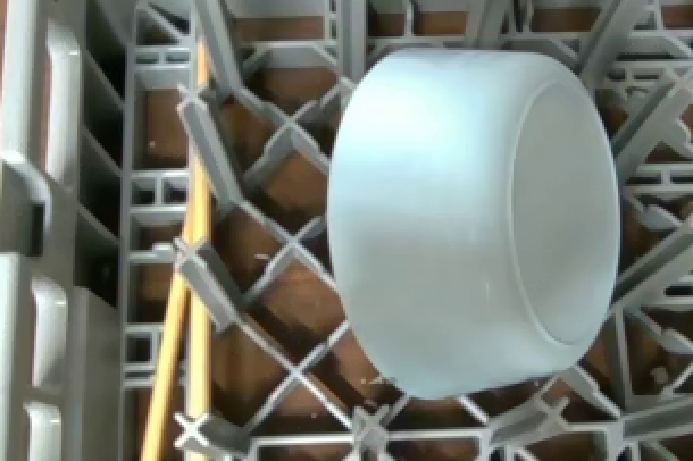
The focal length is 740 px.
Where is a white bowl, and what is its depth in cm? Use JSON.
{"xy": [473, 182], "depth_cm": 19.5}
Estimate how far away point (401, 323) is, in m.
0.212
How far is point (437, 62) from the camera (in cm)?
21.3
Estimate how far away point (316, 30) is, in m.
0.329
